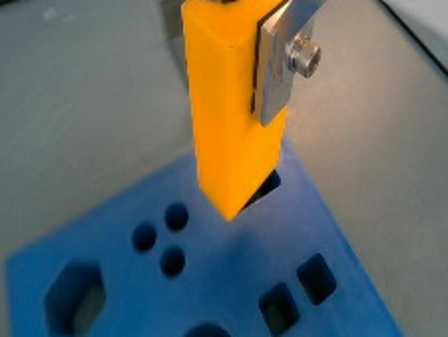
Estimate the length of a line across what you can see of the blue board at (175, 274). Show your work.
Physical size: about 25.6 cm
Edge pixels: (8, 274), (365, 274)
Apparent size = 365 - 8 = 357 px
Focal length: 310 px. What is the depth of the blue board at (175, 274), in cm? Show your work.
Depth = focal length * physical size / apparent size = 310 * 25.6 / 357 = 22.2 cm
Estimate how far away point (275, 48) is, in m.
0.117
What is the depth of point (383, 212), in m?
0.300
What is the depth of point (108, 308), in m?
0.212
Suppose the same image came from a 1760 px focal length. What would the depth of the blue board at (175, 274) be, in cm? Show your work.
Depth = focal length * physical size / apparent size = 1760 * 25.6 / 357 = 126.2 cm
